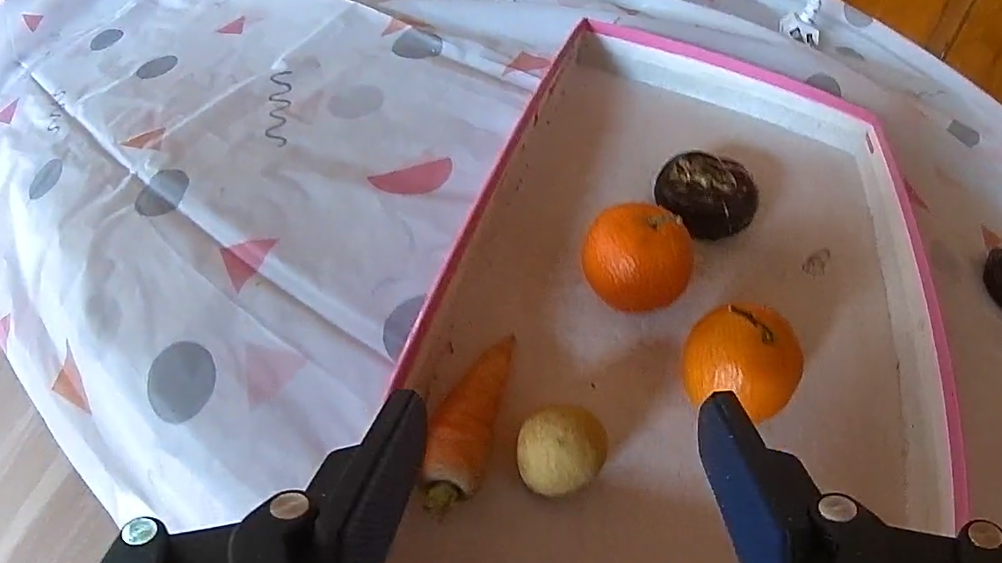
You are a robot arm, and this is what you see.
Can you see whether the pink-rimmed tray at pixel (927, 312) or the pale yellow fruit at pixel (561, 451) is farther from the camera?

pink-rimmed tray

What distance separates the cloth at pixel (214, 171) from the camera? (in cm) Leave out the unit.

21.8

Could a parallel gripper set to 6 cm close around the pale yellow fruit at pixel (561, 451)?

Yes

Between the dark round fruit at pixel (706, 195) and the carrot at pixel (468, 417), which is at greater depth?

dark round fruit

